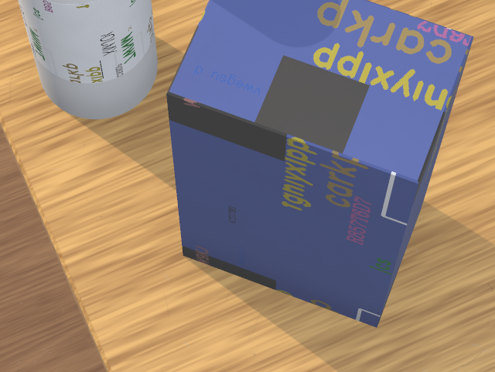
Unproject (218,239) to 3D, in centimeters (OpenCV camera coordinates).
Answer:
(-1.3, 2.4, 67.0)

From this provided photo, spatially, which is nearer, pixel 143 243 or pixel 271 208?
pixel 271 208

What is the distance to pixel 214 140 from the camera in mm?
570

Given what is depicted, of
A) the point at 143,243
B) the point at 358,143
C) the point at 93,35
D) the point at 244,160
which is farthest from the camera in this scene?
the point at 143,243

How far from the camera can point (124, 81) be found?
27.97 inches

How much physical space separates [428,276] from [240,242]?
10.1cm

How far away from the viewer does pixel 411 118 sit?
21.40 inches

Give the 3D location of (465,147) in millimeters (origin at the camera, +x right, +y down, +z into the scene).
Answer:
(108, -19, 733)

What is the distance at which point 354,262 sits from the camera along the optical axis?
63.0cm

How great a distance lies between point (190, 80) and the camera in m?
0.549

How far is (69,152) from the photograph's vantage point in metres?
0.731

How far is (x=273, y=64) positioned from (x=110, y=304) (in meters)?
0.195

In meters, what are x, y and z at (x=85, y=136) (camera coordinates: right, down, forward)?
(-0.080, -0.025, 0.734)

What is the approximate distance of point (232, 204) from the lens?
0.624m

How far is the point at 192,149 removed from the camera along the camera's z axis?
58.6 cm

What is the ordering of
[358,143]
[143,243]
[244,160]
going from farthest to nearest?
[143,243]
[244,160]
[358,143]

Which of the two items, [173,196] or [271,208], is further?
[173,196]

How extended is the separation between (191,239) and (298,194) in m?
0.111

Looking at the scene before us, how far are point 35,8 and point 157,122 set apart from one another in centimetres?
11.3

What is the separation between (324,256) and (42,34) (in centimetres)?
16.1

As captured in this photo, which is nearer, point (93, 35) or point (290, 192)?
point (290, 192)

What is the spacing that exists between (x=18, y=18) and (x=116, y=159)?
0.094 m

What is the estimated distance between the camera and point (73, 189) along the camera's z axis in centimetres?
72.4
